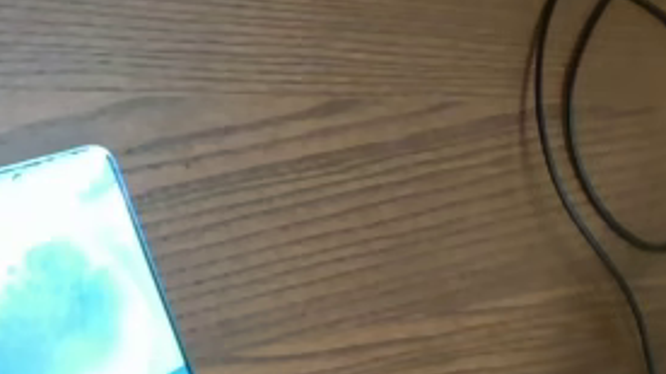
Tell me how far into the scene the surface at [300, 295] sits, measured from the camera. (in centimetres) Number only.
40
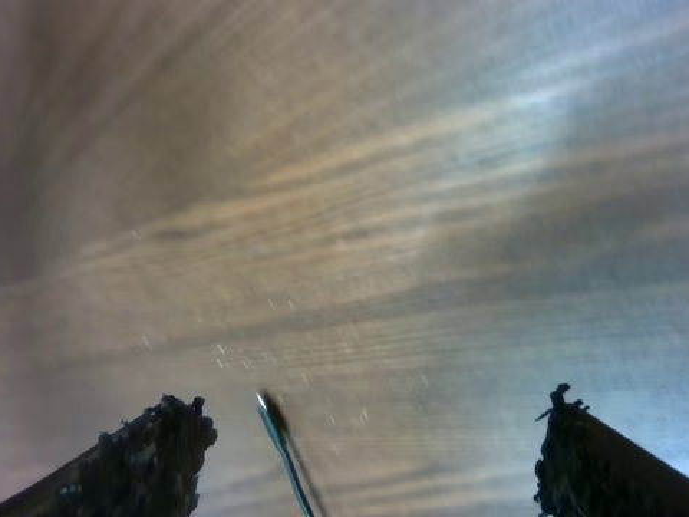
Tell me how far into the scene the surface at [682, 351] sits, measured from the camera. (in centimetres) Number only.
17
